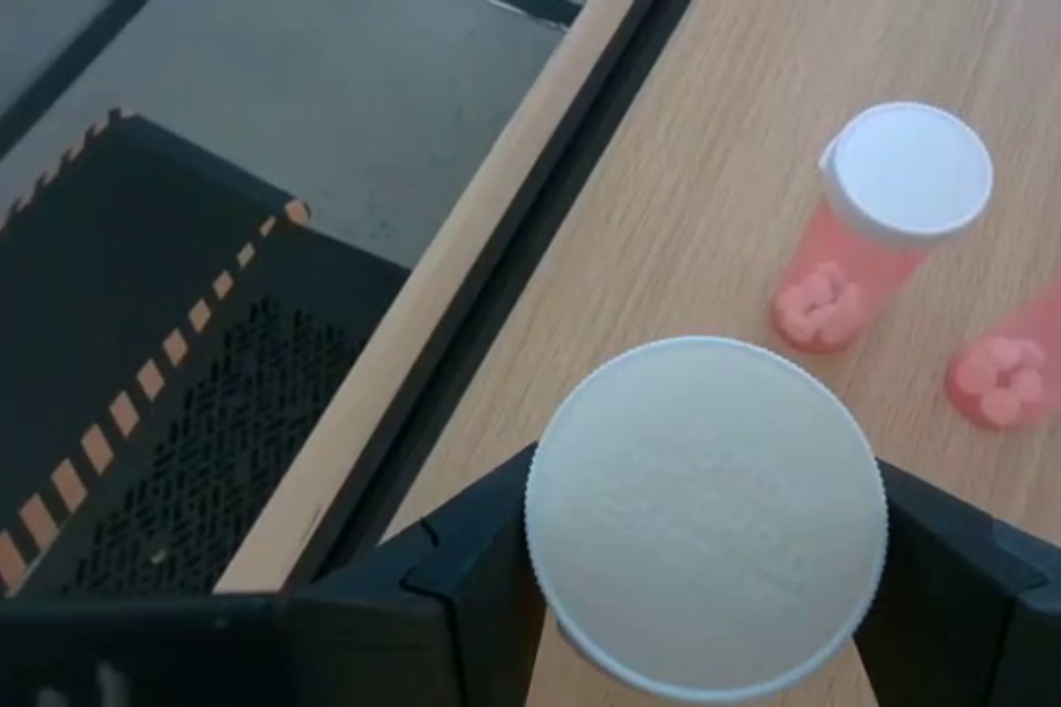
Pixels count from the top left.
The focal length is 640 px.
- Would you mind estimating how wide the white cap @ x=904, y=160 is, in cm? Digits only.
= 2.6
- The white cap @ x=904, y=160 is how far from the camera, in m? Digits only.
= 0.104
